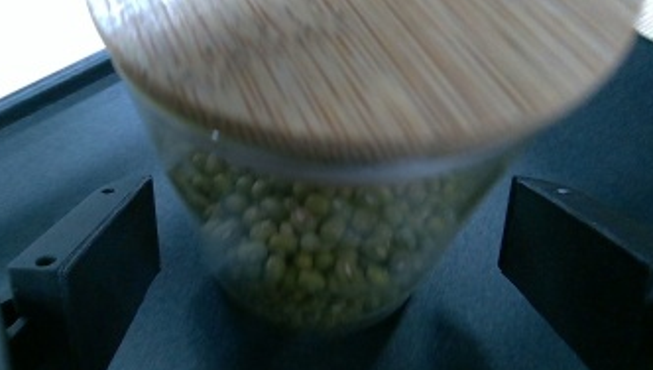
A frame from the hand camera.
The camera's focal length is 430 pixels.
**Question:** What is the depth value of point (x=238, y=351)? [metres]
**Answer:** about 0.110 m

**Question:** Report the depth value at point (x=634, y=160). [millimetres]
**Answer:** about 147 mm

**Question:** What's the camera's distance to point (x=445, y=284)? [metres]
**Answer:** about 0.118 m

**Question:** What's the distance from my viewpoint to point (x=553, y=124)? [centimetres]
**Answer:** about 15.3 cm

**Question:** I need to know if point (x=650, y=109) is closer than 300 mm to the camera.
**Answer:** yes

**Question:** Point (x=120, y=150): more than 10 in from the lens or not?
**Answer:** no

